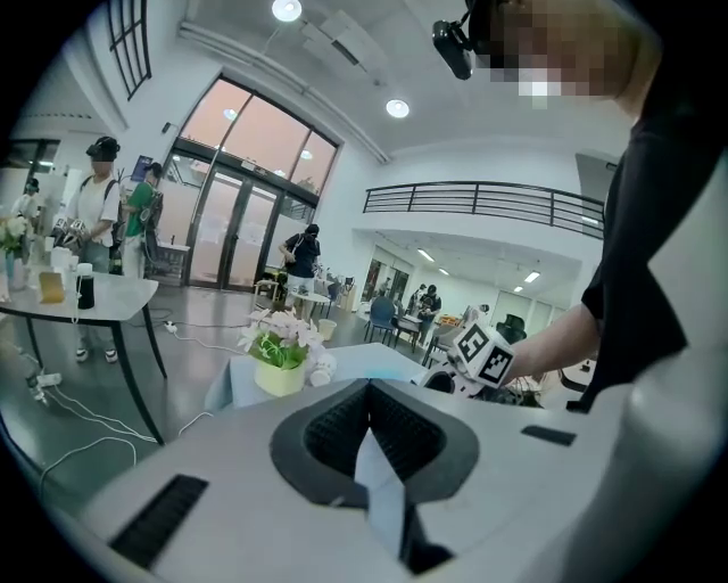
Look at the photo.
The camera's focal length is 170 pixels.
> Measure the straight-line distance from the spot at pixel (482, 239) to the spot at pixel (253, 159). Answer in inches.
Somewhere around 192.4 inches.
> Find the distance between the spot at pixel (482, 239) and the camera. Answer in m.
Approximately 2.795 metres.
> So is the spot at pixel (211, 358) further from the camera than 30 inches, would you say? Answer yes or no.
Yes
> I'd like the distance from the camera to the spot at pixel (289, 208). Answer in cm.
Somewhere near 367.5 centimetres.
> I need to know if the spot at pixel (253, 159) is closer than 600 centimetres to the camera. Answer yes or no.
Yes
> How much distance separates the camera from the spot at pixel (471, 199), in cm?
Close to 300.3 centimetres.
